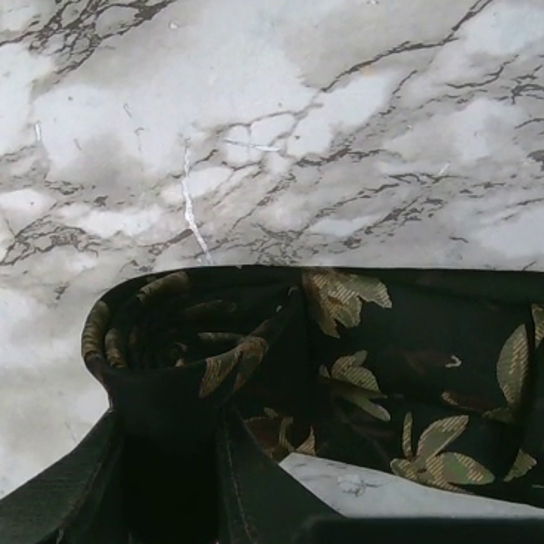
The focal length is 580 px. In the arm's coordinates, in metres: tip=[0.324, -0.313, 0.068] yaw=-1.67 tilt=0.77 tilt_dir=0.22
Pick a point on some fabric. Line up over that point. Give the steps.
Fabric: pixel (518, 388)
Where the gripper would land: (176, 417)
Offset right in the picture ≈ 0.086 m
Offset up in the picture ≈ 0.006 m
Picture right, in the arm's axes = (cos(yaw), sin(yaw)) = (cos(-1.67), sin(-1.67)) = (-0.099, -0.995)
Picture up, in the arm's axes = (-sin(yaw), cos(yaw)) = (0.995, -0.099)
Move = offset right * picture right + offset up * picture up = 0.086 * (-0.099, -0.995) + 0.006 * (0.995, -0.099) = (-0.003, -0.086) m
Goal = tip + move = (0.324, -0.313) + (-0.003, -0.086) = (0.321, -0.399) m
Distance to move = sqrt((-0.003)^2 + (-0.086)^2) = 0.086 m
Already lined up (within 0.02 m)? 0.086 >= 0.02, so no
